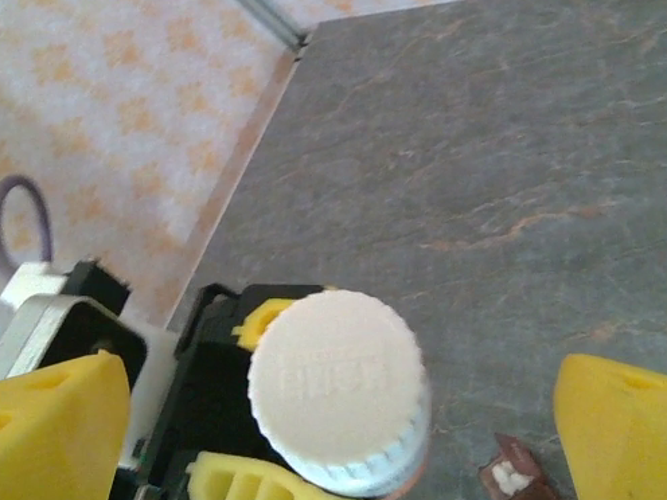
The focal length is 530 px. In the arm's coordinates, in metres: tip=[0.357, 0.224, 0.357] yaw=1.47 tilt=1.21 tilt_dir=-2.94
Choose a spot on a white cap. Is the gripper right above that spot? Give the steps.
White cap: pixel (339, 394)
Spot straight below the gripper: (426, 411)
Gap right in the picture ~ -0.017 m
Gap up in the picture ~ 0.004 m
Picture right, in the arm's axes = (cos(yaw), sin(yaw)) = (cos(1.47), sin(1.47)) = (0.101, 0.995)
Picture up, in the arm's axes = (-sin(yaw), cos(yaw)) = (-0.995, 0.101)
Move = gap right * picture right + gap up * picture up = -0.017 * (0.101, 0.995) + 0.004 * (-0.995, 0.101) = (-0.006, -0.017) m
Goal = tip + move = (0.357, 0.224) + (-0.006, -0.017) = (0.351, 0.207) m
Length of the move = sqrt((-0.006)**2 + (-0.017)**2) = 0.018 m
Lined up (within 0.02 m)? 0.018 < 0.02, so yes
